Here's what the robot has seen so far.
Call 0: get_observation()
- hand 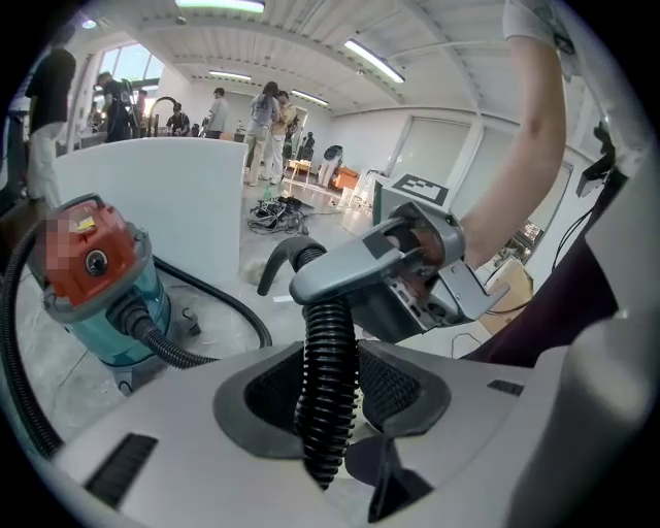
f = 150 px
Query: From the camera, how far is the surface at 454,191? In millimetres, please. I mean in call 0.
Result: 2270 millimeters.
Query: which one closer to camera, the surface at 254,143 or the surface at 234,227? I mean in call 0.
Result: The surface at 234,227.
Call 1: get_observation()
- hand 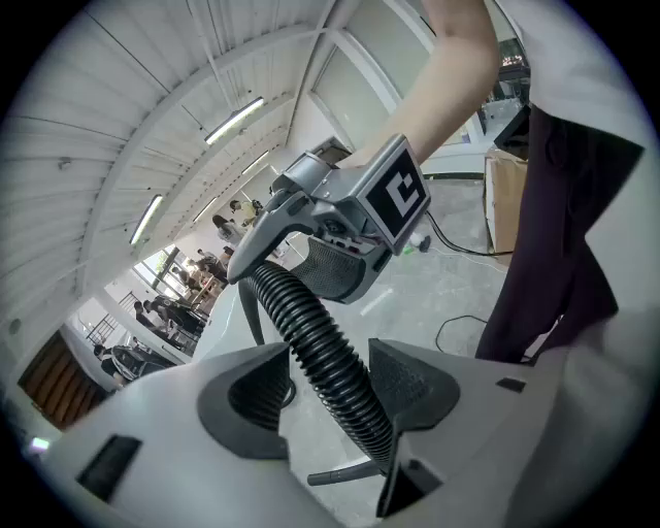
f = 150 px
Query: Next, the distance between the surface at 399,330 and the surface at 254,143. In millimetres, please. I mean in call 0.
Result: 3274 millimeters.
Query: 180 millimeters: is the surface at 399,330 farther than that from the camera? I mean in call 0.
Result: No.
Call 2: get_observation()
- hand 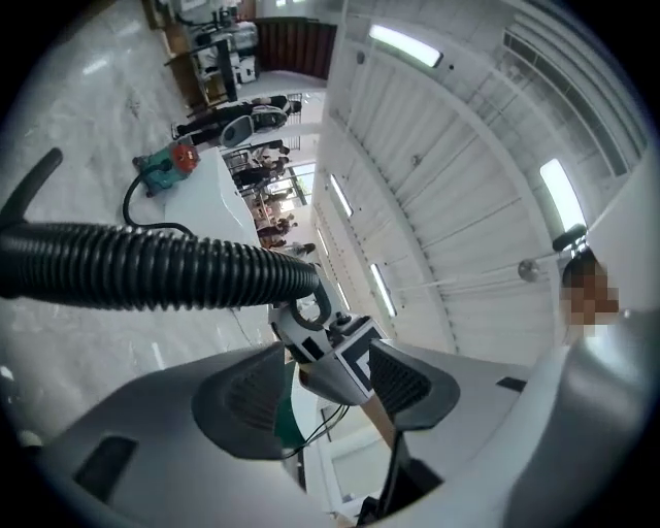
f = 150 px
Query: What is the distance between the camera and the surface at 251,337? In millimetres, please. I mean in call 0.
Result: 505 millimeters.
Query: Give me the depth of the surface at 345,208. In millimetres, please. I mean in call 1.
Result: 92 millimeters.
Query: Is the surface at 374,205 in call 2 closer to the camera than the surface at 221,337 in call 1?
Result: No.
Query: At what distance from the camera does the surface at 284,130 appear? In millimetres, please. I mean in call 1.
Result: 4194 millimeters.
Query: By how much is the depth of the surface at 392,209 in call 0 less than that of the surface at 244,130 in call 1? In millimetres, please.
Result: 2066 millimeters.
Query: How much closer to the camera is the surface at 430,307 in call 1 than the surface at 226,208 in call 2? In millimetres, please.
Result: 289 millimeters.
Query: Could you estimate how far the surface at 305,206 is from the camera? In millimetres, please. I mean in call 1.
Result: 134 millimeters.
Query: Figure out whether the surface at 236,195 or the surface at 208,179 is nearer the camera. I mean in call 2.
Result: The surface at 208,179.
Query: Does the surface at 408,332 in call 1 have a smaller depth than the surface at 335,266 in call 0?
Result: No.
